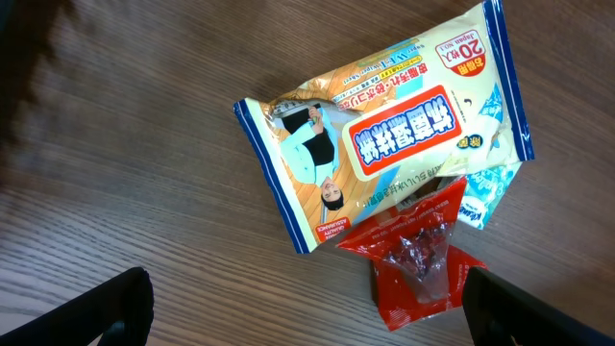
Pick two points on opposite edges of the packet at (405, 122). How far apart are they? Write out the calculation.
True size: about 21.8 cm
Opposite edges: (267, 179), (515, 78)
Apparent size = sqrt((515 - 267)^2 + (179 - 78)^2) = 268 px
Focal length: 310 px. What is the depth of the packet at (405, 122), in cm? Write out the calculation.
Depth = focal length * true size / apparent size = 310 * 21.8 / 268 = 25.2 cm
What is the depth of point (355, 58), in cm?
26.2
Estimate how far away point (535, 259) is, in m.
0.342
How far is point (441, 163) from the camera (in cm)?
25.2
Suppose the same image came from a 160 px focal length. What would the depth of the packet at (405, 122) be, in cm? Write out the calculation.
Depth = focal length * true size / apparent size = 160 * 21.8 / 268 = 13.0 cm
